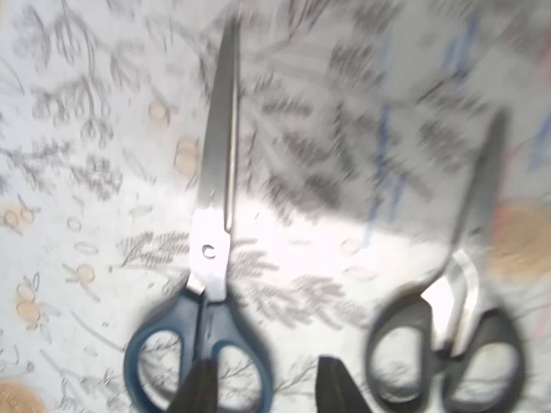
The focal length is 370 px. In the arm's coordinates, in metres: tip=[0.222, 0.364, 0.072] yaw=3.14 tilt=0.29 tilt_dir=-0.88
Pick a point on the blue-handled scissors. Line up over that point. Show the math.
Blue-handled scissors: at (213, 251)
Going straight down, the gripper lands at: (293, 270)
Gap right in the picture ~ -0.033 m
Gap up in the picture ~ 0.004 m
Picture right, in the arm's axes = (cos(yaw), sin(yaw)) = (cos(3.14), sin(3.14)) = (-1.000, 0.002)
Picture up, in the arm's axes = (-sin(yaw), cos(yaw)) = (-0.002, -1.000)
Move = gap right * picture right + gap up * picture up = -0.033 * (-1.000, 0.002) + 0.004 * (-0.002, -1.000) = (0.033, -0.004) m
Goal = tip + move = (0.222, 0.364) + (0.033, -0.004) = (0.255, 0.360) m
Distance to move = sqrt(0.033**2 + (-0.004)**2) = 0.033 m
Lined up to begin with (within 0.02 m)? 0.033 >= 0.02, so no
